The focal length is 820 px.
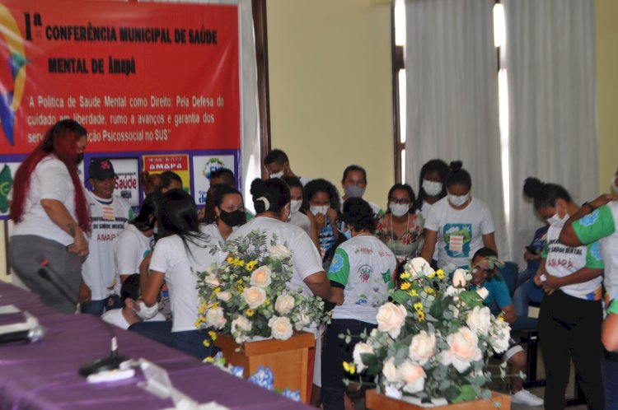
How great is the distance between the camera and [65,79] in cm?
624

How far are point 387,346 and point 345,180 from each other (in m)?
3.64

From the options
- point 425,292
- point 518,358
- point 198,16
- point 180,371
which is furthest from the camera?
point 198,16

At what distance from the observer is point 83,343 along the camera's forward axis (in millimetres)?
2393

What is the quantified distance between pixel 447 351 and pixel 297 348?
129 centimetres

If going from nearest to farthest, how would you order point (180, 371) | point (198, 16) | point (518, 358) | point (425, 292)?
point (180, 371) → point (425, 292) → point (518, 358) → point (198, 16)

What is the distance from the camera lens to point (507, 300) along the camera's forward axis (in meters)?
5.09

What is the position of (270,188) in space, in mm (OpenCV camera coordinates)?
(-188, -79, 4004)

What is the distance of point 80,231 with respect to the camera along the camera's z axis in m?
4.53

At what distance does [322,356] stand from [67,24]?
136 inches

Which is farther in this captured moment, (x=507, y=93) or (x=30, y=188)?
(x=507, y=93)

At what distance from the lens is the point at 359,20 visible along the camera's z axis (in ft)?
24.3

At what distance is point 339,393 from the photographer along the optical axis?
13.8ft

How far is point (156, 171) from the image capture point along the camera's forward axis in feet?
21.5

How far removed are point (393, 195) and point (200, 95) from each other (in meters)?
1.97

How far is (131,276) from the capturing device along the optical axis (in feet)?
14.4

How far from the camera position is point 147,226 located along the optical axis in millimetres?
4793

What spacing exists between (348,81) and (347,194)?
170 centimetres

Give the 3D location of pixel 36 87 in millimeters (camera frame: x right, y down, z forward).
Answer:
(-2055, -886, 6164)

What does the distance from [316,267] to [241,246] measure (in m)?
0.43

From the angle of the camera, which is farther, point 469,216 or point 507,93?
point 507,93

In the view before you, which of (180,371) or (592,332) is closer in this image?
(180,371)

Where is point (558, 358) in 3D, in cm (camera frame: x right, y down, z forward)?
(131, 81, 431)
